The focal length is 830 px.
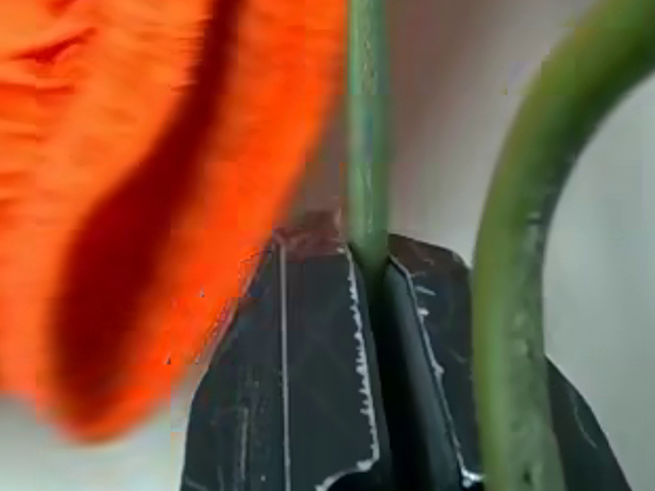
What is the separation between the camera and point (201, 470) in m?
0.061

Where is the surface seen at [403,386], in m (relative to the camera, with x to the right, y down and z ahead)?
(0.006, 0.011, 0.068)

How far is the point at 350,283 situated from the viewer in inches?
2.84

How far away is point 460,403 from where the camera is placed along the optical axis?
62 mm

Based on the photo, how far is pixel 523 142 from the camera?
58 millimetres

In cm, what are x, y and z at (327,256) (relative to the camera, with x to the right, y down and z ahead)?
(0.0, 0.1, 7.6)

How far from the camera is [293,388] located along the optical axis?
0.207 ft

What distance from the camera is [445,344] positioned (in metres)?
0.066

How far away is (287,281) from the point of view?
0.073m

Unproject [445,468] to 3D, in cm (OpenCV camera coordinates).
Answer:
(0.8, 1.6, 6.0)

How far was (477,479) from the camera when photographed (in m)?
0.059

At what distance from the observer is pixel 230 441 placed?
6.2cm
